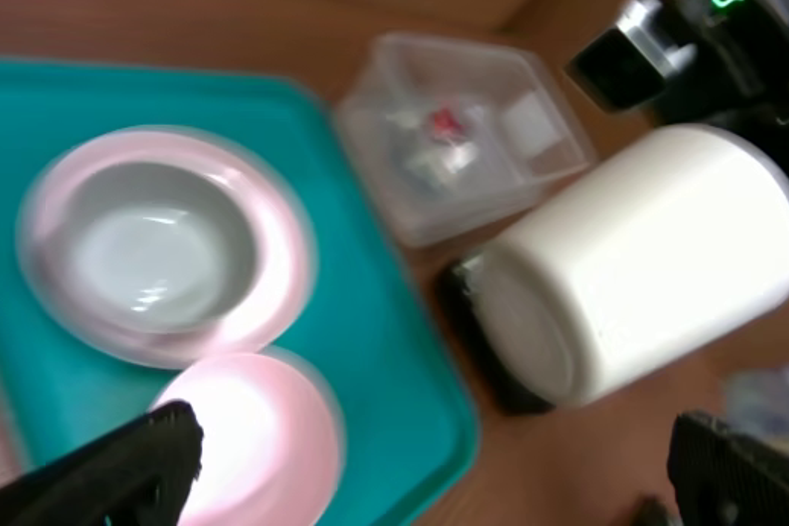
(1) What translation, sideways and vertical only, points the jaws at the teal tray at (28, 107)? Tell me briefly.
Solution: About 11.2 inches left and 0.5 inches up.
(2) Camera-to-teal tray at (28, 107) range? Tell me briefly.
Solution: Estimated at 13.4 inches.
